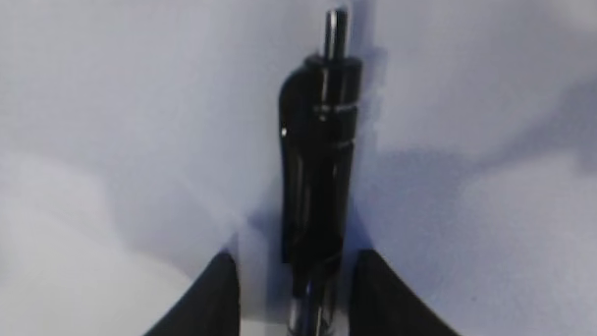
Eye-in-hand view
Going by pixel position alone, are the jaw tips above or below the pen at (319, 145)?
below
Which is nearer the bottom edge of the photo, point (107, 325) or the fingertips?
point (107, 325)
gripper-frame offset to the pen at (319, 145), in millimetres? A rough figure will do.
5 mm to the right, 38 mm up, 12 mm back
